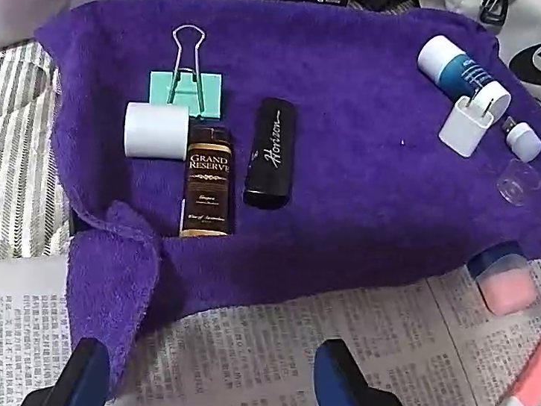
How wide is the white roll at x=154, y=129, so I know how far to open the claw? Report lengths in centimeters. About 3.2 centimeters
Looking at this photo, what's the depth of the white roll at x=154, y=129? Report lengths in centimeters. About 21.9 centimeters
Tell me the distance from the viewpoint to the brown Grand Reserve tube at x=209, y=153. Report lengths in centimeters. About 23.0 centimeters
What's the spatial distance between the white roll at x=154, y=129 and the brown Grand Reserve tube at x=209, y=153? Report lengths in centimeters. About 3.0 centimeters
